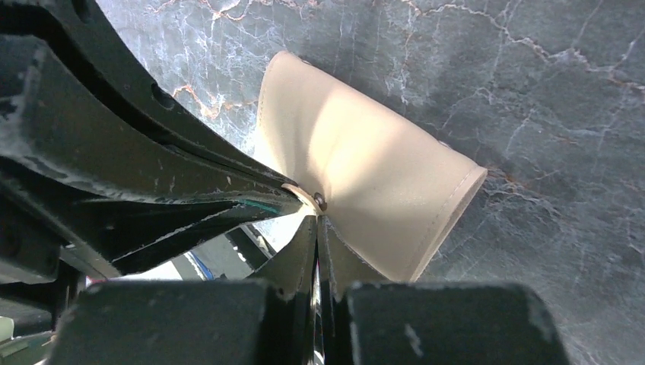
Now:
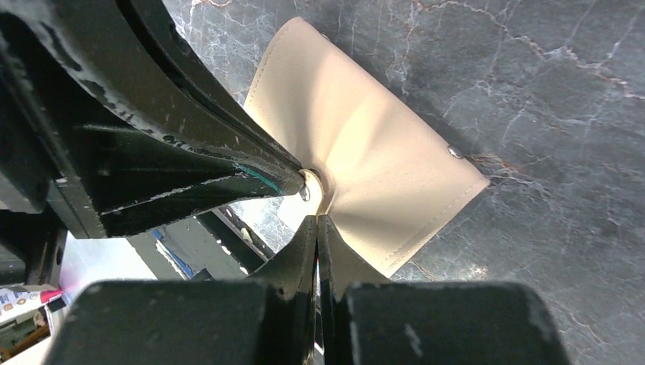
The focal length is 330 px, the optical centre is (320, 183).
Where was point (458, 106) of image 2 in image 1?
[458, 115]
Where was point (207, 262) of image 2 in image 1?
[225, 268]
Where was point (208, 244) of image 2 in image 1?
[226, 250]
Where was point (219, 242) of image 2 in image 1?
[235, 248]
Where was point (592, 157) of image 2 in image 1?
[608, 173]
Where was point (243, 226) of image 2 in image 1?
[259, 234]
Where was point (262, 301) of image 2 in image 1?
on the gripper
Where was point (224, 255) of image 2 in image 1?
[240, 262]
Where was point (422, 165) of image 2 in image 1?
[418, 177]
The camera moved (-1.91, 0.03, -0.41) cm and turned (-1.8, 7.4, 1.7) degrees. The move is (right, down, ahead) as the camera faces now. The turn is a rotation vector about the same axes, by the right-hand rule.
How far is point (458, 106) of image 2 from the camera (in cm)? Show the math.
Same point in image 1: (458, 115)
Lens distortion: small
Without the rotation = (458, 115) rotated by (1.8, -7.4, -1.7) degrees = (409, 104)
Shift in x = 409 - 458 = -49 px
Pixels from centre = 409 - 320 = 89 px
Depth = (focal length * move right - pixels from centre * move ahead) / shift = (330 * (-1.91) - 89 * (-0.41)) / (-49) = (-630.3 - (-36.49)) / (-49) = -593.81 / (-49) = 12.1 cm
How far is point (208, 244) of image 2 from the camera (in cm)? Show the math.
Same point in image 1: (226, 250)
Lens distortion: small
Without the rotation = (226, 250) rotated by (1.8, -7.4, -1.7) degrees = (181, 246)
Shift in x = 181 - 208 = -27 px
Pixels from centre = 181 - 320 = -139 px
Depth = (focal length * move right - pixels from centre * move ahead) / shift = (330 * (-1.91) - (-139) * (-0.41)) / (-27) = (-630.3 - 56.99) / (-27) = -687.29 / (-27) = 25.5 cm
